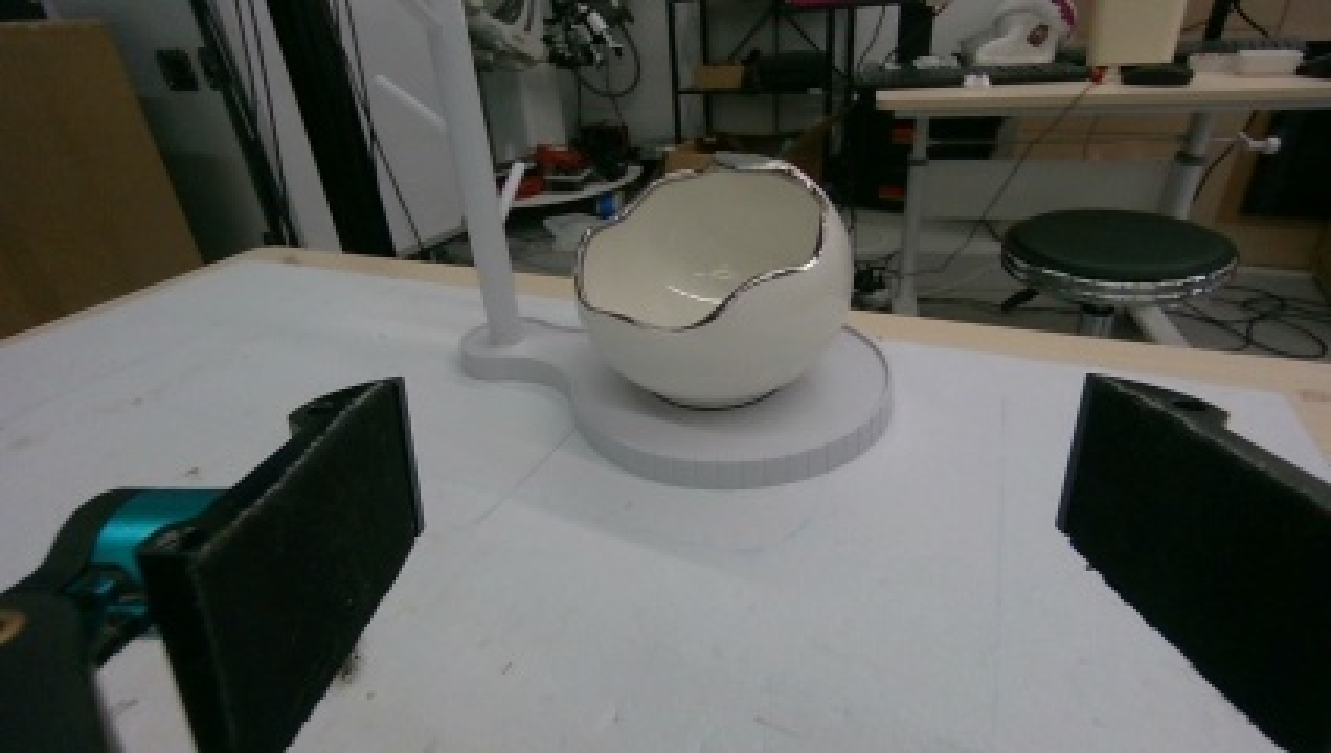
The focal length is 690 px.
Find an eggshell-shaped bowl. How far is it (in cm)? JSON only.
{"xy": [714, 274], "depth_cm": 38.6}
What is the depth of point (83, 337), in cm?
51.6
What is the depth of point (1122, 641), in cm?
22.1
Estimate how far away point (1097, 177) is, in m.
1.993
